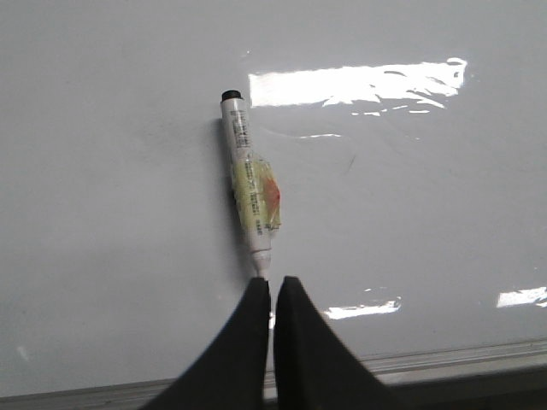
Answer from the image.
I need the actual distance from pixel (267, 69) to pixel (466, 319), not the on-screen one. 8.5 in
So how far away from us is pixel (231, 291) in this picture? 10.4 in
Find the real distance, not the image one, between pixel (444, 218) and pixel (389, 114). 3.3 in
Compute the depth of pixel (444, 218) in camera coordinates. 11.5 in
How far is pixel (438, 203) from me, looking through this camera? 11.6 in
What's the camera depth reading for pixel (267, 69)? 11.9 in
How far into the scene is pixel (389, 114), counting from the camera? 12.0 in
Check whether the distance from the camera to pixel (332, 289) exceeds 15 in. no
